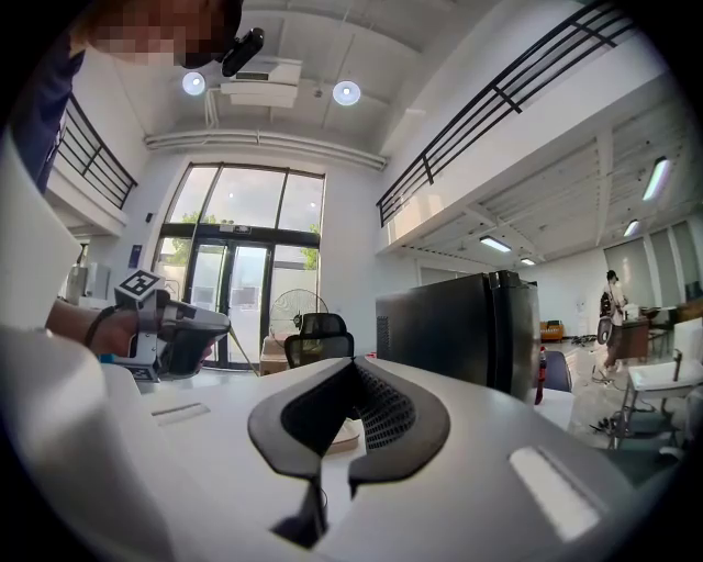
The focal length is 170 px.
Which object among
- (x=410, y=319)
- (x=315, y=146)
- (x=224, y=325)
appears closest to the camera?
(x=224, y=325)

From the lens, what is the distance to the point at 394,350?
416 millimetres

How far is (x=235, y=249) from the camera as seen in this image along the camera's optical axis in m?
2.78

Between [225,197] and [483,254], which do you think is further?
[483,254]

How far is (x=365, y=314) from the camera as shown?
3.16 meters

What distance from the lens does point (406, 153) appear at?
2800 mm

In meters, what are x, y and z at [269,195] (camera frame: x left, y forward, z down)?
(1.835, 3.188, -1.804)

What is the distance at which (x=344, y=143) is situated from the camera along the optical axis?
346.8 cm

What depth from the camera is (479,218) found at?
6.567 feet

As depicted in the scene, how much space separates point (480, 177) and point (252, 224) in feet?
12.29

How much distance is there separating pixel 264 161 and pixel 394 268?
3.98 m

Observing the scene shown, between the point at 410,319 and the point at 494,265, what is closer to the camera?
the point at 410,319

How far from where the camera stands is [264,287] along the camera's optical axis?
2.83 metres

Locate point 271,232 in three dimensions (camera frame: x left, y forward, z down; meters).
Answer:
(1.623, 3.039, -0.917)

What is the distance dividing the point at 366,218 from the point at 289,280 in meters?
2.10

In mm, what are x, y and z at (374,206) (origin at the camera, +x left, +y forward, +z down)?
(-479, 3698, -1677)

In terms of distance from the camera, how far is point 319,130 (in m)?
3.35

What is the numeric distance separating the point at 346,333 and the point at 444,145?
109.75 inches

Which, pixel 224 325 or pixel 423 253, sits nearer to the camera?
pixel 224 325

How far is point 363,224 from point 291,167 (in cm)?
228.4

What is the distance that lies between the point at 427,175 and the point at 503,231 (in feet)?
6.14

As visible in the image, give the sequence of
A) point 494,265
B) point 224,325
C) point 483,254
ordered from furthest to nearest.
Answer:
point 494,265, point 483,254, point 224,325

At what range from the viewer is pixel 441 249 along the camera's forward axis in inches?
146.86
